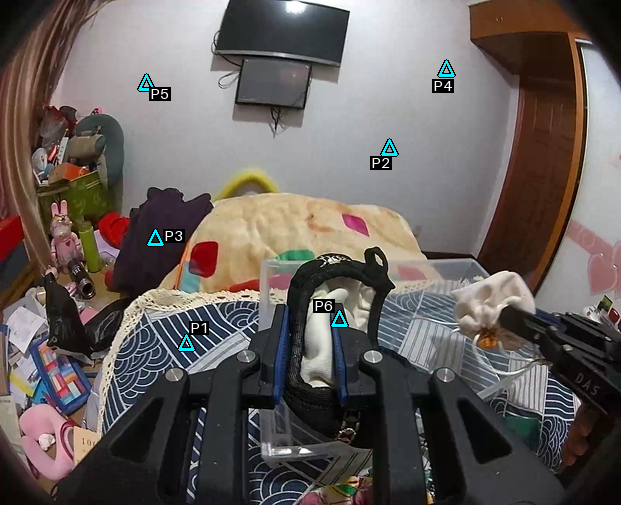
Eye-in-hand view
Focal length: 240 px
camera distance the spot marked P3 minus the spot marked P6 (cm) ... 42.0
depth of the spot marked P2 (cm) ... 145.5
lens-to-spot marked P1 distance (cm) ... 20.6
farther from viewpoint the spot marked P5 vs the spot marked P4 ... spot marked P4
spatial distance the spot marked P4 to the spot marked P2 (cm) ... 87.2
